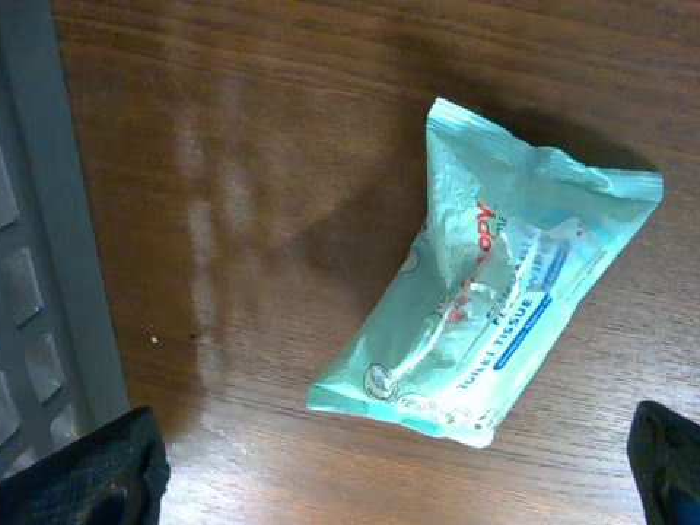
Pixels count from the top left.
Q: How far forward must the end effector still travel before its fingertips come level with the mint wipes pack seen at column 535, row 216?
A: 6.5cm.
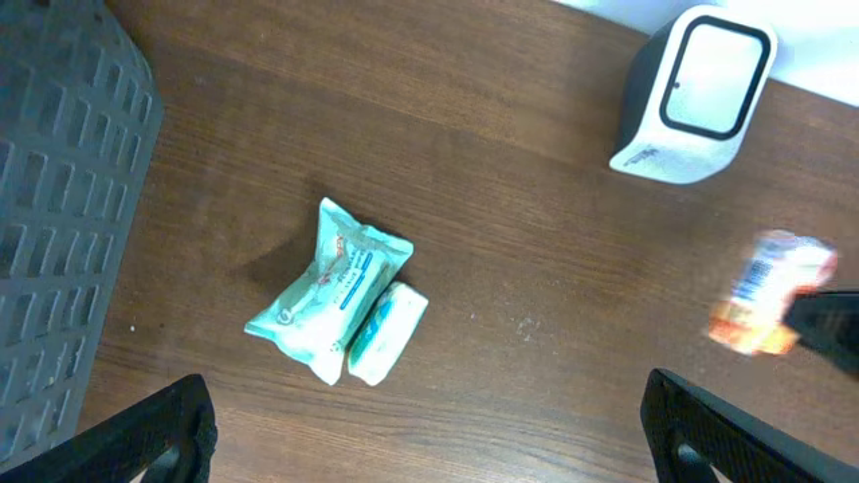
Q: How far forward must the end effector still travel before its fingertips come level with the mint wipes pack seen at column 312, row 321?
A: 19.1cm.
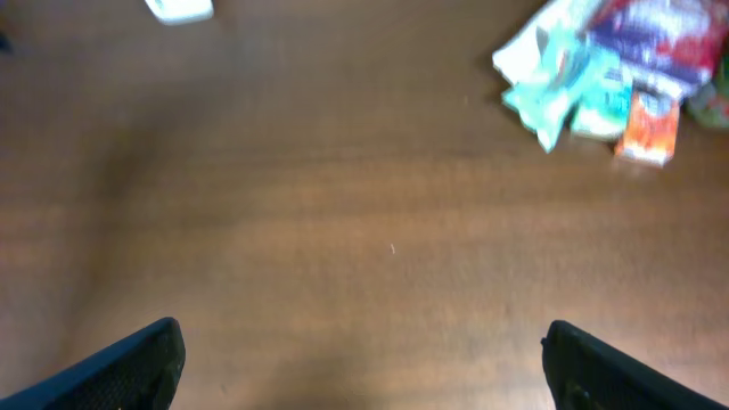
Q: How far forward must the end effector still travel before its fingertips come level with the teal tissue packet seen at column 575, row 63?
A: 37.4cm.
